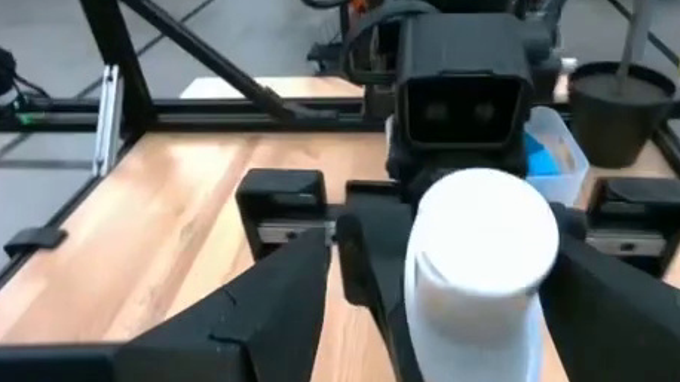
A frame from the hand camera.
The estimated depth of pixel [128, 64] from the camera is 0.687 meters.
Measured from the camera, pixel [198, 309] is 0.070 meters away.
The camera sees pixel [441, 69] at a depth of 0.168 meters.
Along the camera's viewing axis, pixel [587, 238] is 0.188 meters out.
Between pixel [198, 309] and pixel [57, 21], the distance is 4.560 meters.
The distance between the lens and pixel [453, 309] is 0.082 meters.
